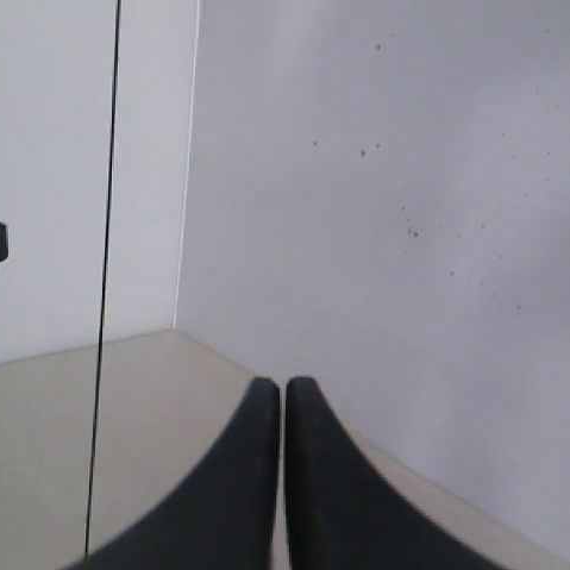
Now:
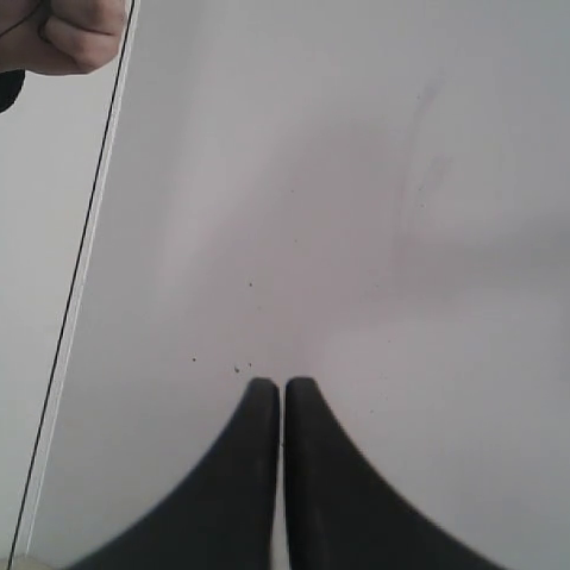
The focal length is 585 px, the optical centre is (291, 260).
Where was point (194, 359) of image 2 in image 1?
[314, 140]
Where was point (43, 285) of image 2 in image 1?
[149, 65]
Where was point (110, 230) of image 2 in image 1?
out of view
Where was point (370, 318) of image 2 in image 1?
[529, 74]
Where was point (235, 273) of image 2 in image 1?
[355, 32]
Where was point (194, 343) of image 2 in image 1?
[313, 121]
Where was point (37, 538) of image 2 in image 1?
[182, 313]
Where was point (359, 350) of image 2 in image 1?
[512, 116]
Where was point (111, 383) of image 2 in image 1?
[231, 169]
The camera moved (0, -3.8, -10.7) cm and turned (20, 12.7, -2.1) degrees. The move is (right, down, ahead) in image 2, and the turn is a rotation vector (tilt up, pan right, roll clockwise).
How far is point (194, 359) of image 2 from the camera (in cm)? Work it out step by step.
Match in image 1: (314, 140)
Lens distortion: small
Without the rotation = (314, 140) rotated by (-20, -12.7, 2.1) degrees = (183, 346)
Parallax in y = 346 - 359 = -13 px
Pixels from centre = 346 - 260 = 86 px
Depth = (focal length × move down - pixels from centre × move ahead) / parallax = (585 × (-3.8) - 86 × (-10.7)) / (-13) = (-2223 - (-920.2)) / (-13) = -1302.8 / (-13) = 100.2 cm
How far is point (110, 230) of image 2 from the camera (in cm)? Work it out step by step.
Match in image 1: out of view, so can't triangulate
Estimated depth ≈ 116.0 cm
